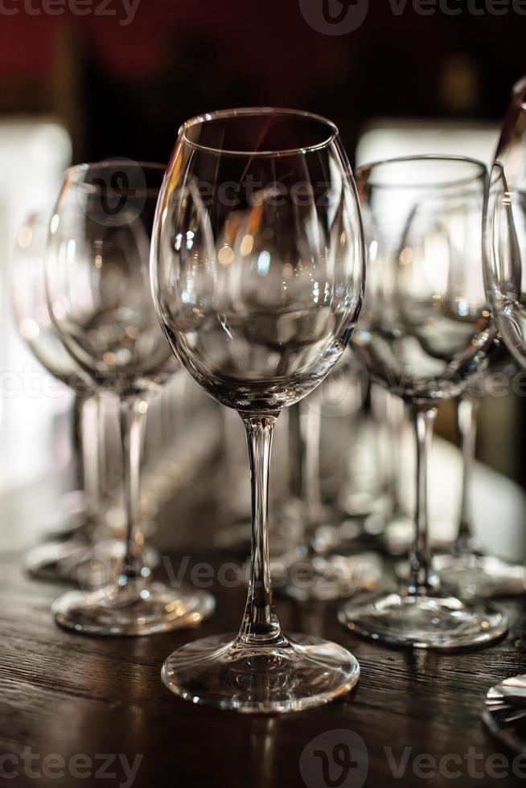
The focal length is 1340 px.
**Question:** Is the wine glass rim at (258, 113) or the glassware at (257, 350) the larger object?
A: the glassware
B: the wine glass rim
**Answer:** A

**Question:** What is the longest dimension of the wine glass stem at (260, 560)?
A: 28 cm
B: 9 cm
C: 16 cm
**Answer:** B

